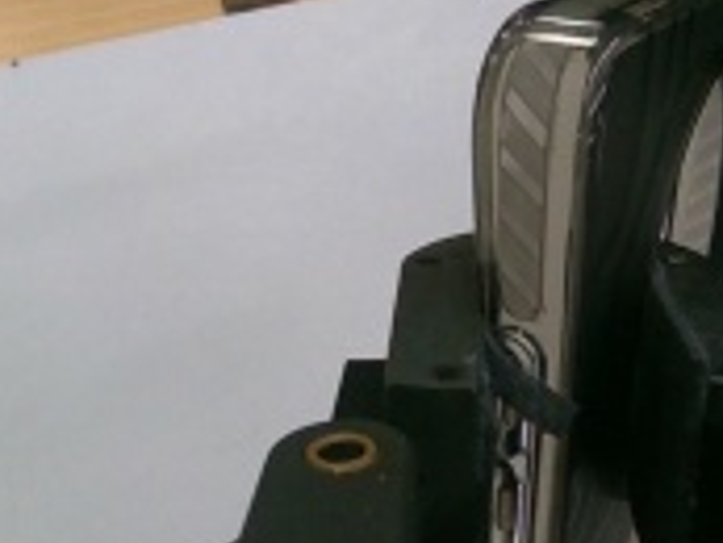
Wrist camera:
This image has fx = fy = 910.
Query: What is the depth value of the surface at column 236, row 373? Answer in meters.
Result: The surface at column 236, row 373 is at a depth of 0.339 m.
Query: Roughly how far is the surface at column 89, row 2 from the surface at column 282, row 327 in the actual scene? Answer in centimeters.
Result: The Euclidean distance from the surface at column 89, row 2 to the surface at column 282, row 327 measures 21.5 cm.
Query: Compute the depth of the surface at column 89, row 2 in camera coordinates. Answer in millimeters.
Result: In camera coordinates, the surface at column 89, row 2 has a depth of 467 mm.
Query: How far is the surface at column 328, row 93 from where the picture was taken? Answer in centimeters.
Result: In this image, the depth of the surface at column 328, row 93 is roughly 44.8 cm.
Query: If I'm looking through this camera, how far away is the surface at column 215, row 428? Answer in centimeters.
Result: Looking through the camera, the surface at column 215, row 428 is about 32.4 cm away.
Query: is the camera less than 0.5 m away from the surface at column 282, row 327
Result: Yes
